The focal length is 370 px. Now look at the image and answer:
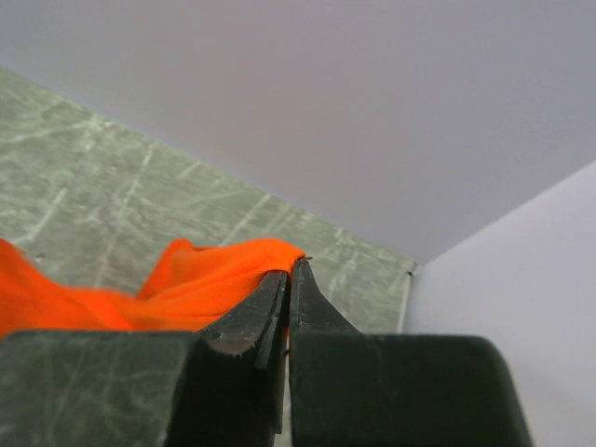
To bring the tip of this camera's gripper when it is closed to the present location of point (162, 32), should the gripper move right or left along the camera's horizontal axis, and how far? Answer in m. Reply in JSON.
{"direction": "left", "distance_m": 0.200}

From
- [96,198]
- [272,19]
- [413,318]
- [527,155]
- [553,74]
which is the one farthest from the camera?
[413,318]

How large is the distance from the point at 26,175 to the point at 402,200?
63.7 cm

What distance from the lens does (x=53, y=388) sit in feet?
0.102

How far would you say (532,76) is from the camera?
0.418m

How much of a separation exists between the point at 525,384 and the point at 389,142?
14.17 inches

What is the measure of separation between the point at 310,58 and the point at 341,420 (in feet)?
1.683

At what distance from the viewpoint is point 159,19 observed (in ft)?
1.663

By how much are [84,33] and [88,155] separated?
0.200 metres

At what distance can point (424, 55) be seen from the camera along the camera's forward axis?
0.438 metres

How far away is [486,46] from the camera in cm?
40.9

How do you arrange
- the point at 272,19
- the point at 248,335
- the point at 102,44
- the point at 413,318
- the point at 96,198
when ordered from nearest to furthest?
the point at 248,335 → the point at 272,19 → the point at 102,44 → the point at 96,198 → the point at 413,318

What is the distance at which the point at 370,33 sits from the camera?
437mm

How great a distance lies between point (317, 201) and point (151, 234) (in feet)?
1.013

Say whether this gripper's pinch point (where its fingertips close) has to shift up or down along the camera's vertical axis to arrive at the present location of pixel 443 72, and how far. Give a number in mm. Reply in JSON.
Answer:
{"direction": "up", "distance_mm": 201}

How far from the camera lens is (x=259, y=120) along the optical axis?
1.971ft

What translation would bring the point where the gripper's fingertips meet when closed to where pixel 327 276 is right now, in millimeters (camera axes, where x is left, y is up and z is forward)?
(-47, -85, 548)

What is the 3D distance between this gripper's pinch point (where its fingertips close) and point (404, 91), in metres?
0.409

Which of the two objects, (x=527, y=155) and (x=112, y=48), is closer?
(x=527, y=155)

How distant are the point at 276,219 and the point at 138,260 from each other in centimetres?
25.6

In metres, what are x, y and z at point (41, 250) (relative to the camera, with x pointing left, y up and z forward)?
(0.405, -0.045, 0.556)

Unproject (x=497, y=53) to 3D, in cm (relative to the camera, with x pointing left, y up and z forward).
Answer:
(-21.8, 19.0, 41.1)

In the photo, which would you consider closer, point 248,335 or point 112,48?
point 248,335

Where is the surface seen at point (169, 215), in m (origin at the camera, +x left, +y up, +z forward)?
(0.242, 0.010, 0.650)

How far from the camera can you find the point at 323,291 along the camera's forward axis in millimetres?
679

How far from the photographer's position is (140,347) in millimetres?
33

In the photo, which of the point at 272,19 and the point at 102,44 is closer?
the point at 272,19
